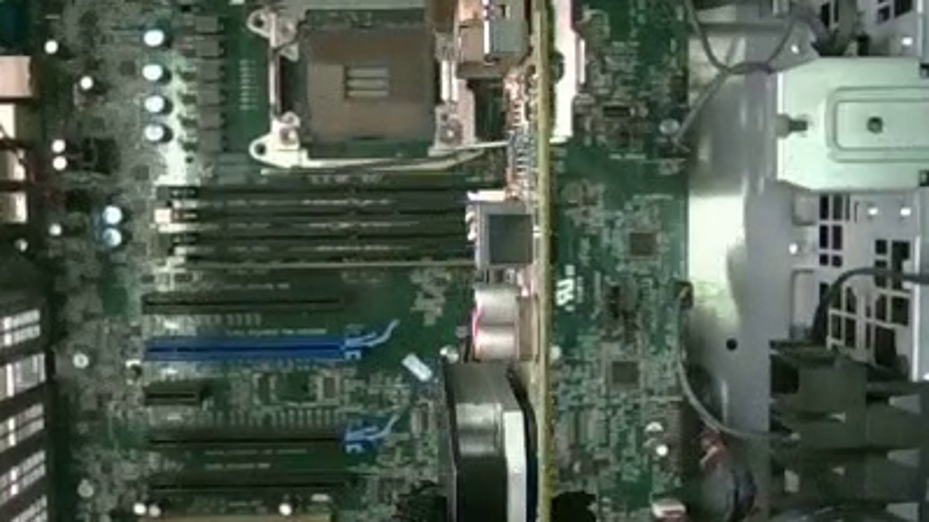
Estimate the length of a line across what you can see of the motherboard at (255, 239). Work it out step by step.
Actual size ~ 29.6 cm
Edge pixels: (17, 242), (682, 235)
Size in pixels = sqrt((682 - 17)**2 + (242 - 235)**2) = 665 px
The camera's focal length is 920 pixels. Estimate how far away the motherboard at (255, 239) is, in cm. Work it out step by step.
Depth = focal length * actual size / size in pixels = 920 * 29.6 / 665 = 41.0 cm
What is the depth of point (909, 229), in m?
0.34
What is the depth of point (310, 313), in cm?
40.8
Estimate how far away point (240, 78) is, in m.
0.40
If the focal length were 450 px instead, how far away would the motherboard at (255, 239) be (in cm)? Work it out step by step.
Depth = focal length * actual size / size in pixels = 450 * 29.6 / 665 = 20.0 cm
